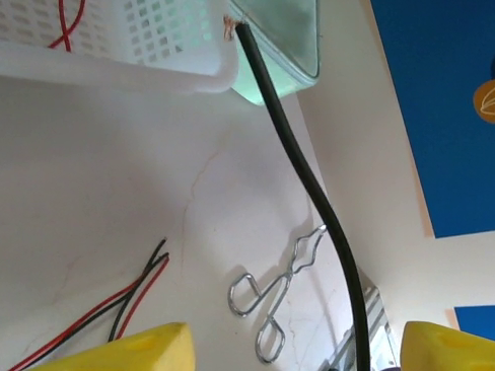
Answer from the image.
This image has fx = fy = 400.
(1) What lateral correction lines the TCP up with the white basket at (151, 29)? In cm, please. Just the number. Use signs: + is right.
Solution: -12.5
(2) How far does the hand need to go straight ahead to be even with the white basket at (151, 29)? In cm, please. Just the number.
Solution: 30.2
